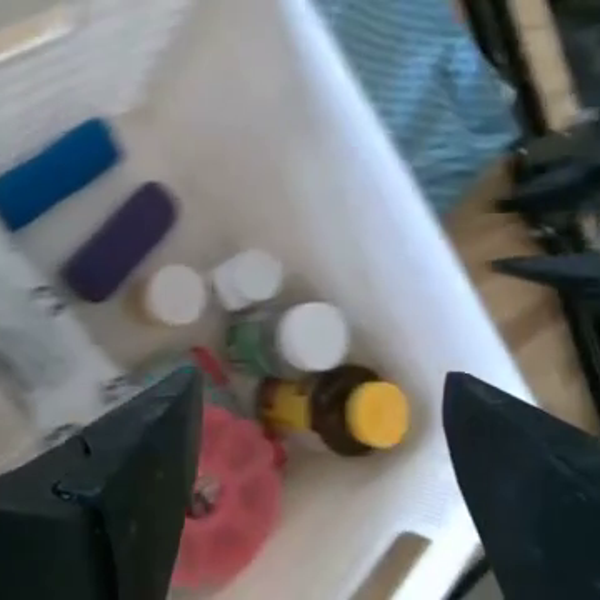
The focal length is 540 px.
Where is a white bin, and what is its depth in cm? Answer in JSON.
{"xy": [217, 77], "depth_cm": 36.6}
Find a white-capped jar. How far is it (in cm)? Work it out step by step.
Pixel: (247, 277)
Edges: (215, 291), (282, 266)
Apparent size = √((282 − 215)² + (291 − 266)²) = 72 px
True size ≈ 6.1 cm
Distance = focal length × true size / apparent size = 540 × 6.1 / 72 = 45.8 cm
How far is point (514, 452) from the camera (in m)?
0.083
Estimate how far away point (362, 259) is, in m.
0.362
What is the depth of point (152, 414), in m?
0.082
